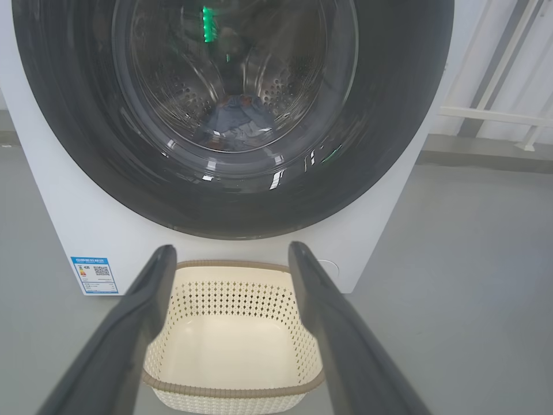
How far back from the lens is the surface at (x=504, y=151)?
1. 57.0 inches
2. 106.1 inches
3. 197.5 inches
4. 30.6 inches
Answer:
1.
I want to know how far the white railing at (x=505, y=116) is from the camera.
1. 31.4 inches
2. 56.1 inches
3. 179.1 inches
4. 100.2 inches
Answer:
2.
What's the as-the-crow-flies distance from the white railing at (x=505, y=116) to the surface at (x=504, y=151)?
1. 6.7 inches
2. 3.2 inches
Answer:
1.
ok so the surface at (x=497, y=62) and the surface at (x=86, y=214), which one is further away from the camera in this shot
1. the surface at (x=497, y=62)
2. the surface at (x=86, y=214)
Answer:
1.
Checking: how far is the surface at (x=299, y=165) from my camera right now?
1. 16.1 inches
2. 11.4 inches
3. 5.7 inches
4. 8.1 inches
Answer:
1.
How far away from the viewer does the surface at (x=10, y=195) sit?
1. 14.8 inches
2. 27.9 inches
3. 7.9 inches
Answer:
2.
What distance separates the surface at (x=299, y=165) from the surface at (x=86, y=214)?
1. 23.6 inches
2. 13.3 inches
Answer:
2.
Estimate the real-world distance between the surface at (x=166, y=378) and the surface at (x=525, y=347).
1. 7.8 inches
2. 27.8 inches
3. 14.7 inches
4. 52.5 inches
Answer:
2.
